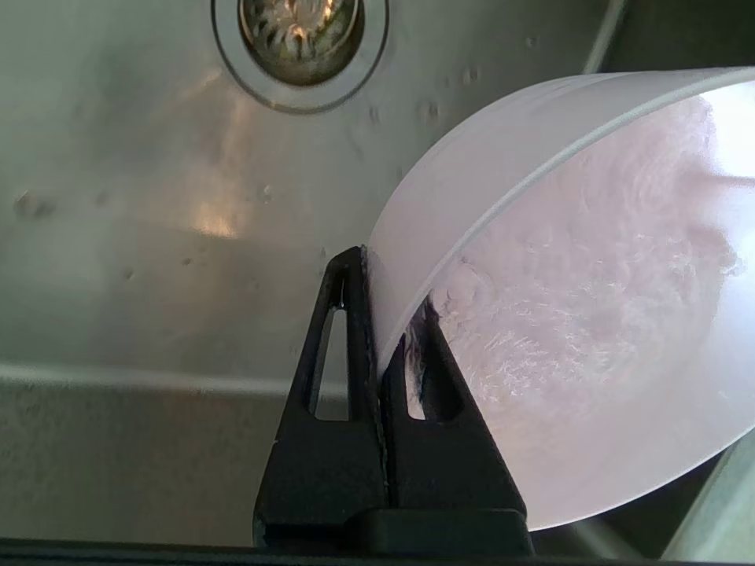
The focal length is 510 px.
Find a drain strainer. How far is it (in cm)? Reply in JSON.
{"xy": [301, 45], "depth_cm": 33.1}
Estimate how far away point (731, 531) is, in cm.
28.6
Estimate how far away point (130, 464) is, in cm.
30.2
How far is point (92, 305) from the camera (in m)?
0.335
